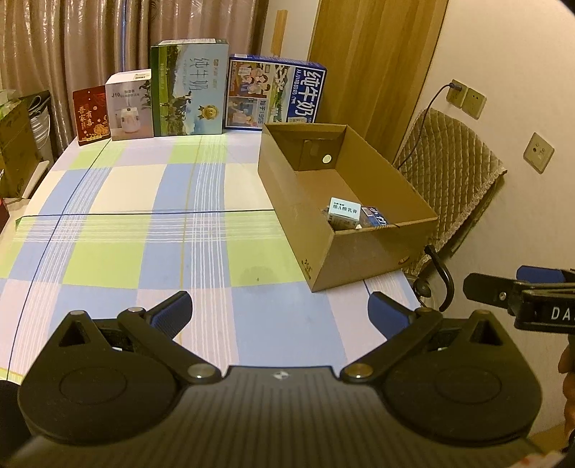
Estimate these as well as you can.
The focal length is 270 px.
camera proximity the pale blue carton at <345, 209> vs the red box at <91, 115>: the pale blue carton
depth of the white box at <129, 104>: 58.7 cm
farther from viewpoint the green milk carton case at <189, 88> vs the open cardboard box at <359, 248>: the green milk carton case
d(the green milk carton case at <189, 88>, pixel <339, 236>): 56.6 cm
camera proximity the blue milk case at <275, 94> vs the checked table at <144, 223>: the checked table
